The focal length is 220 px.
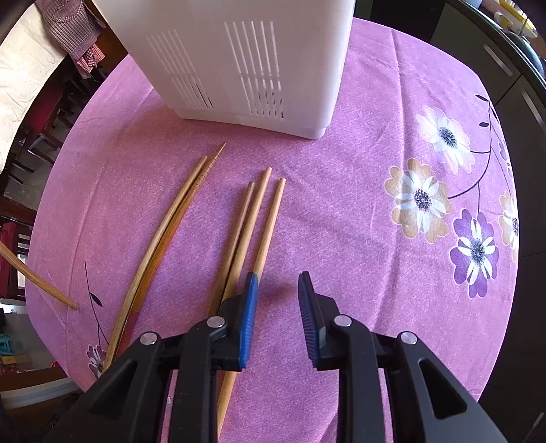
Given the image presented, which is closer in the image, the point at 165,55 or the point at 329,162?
the point at 165,55

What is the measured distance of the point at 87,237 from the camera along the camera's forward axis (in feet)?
0.511

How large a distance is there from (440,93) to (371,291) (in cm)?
23.2

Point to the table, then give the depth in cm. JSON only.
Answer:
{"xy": [365, 192], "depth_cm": 14.2}

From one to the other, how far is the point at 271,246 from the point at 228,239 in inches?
1.13

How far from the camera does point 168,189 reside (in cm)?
15.6

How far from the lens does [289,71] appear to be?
93mm

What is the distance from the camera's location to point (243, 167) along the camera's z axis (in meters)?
0.154

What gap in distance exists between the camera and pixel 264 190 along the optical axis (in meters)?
0.147

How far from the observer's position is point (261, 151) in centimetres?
15.6

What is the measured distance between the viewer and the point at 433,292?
0.395ft

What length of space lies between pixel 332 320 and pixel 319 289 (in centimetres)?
5.2

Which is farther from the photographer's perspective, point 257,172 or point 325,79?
point 257,172

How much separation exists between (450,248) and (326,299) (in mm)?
115

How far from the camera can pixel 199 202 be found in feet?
0.496

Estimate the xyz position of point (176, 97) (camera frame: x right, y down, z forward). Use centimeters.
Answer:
(-7.3, -9.6, 13.8)

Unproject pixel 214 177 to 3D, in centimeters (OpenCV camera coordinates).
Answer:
(-4.3, -3.2, 15.4)

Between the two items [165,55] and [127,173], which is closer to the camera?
[165,55]
